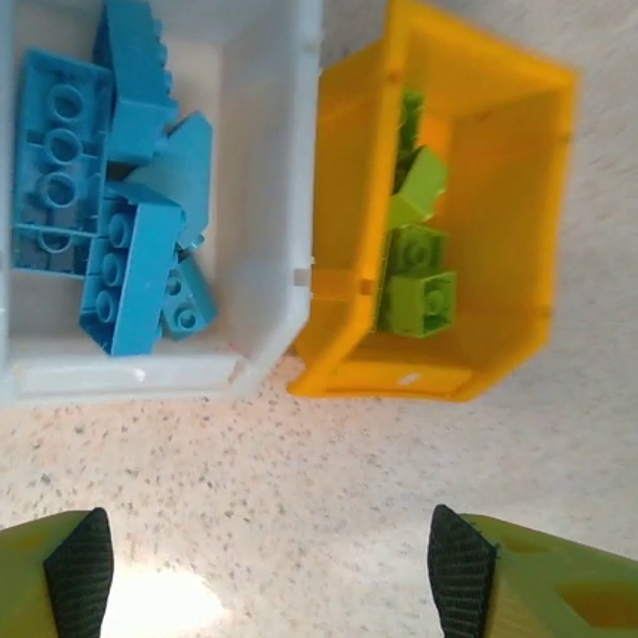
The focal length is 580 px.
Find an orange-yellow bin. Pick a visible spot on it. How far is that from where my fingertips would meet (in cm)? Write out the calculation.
Where the fingertips would meet: at (271, 542), depth ~ 9.3 cm
Orange-yellow bin: at (428, 379), depth ~ 30.9 cm
Ahead = object depth - fingertip depth = 30.9 - 9.3 = 21.6 cm
Right of the fingertips ~ 8.7 cm
Down from the fingertips ~ -0.8 cm
Total distance = sqrt(ahead**2 + right**2 + down**2) = sqrt(21.6**2 + 8.7**2 + (-0.8)**2) = 23.3 cm
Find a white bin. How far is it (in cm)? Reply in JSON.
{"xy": [109, 379], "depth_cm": 23.4}
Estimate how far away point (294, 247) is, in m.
0.228
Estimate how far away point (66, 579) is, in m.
0.074
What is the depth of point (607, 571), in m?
0.069
